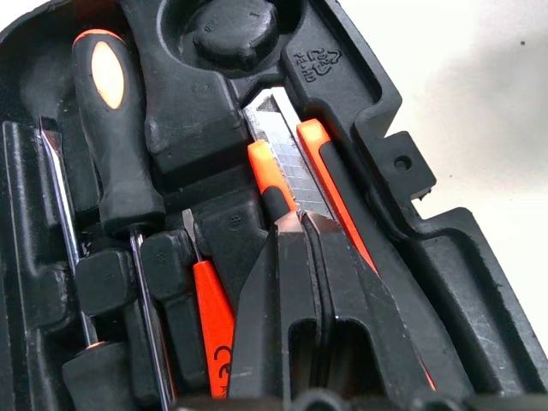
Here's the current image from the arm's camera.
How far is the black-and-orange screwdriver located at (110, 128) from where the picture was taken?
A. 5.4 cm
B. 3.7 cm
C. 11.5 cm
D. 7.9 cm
C
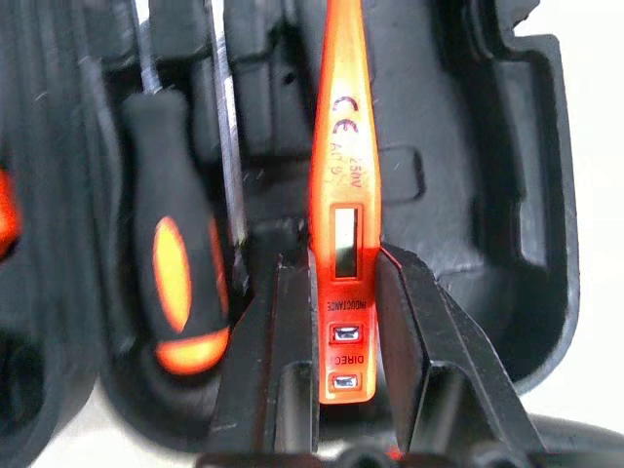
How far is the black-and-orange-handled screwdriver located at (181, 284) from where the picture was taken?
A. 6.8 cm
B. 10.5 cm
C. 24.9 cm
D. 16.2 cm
B
